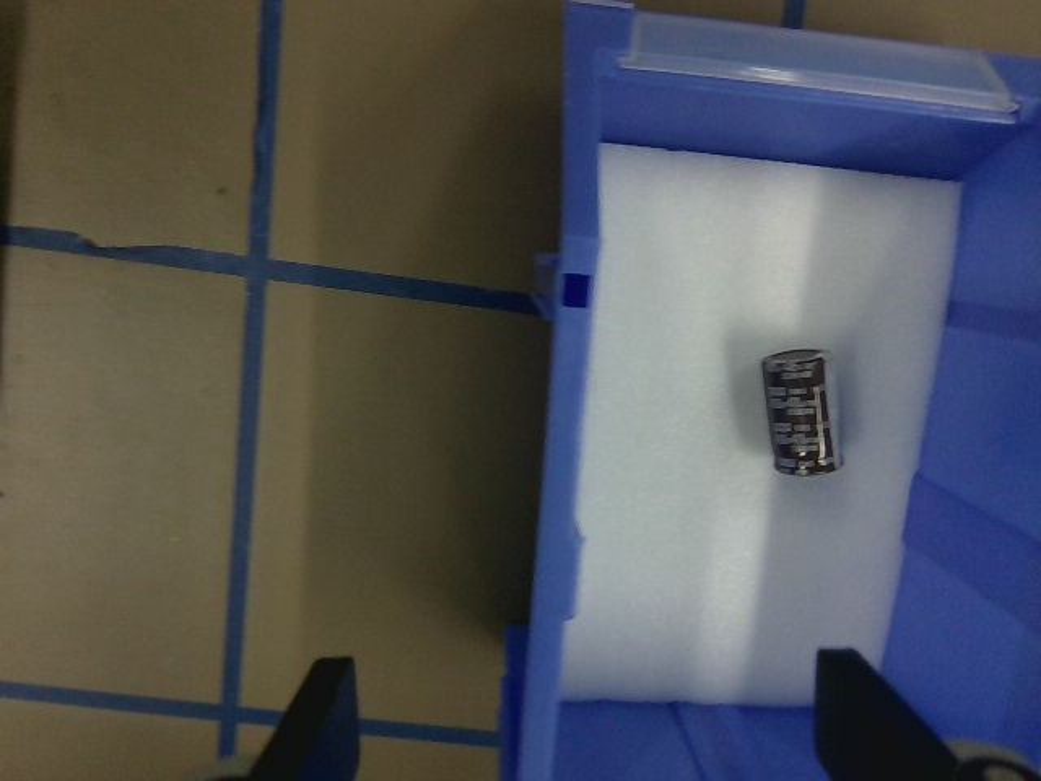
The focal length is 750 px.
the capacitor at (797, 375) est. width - 3.1 cm
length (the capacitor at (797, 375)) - 6.0 cm
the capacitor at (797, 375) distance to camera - 35.0 cm
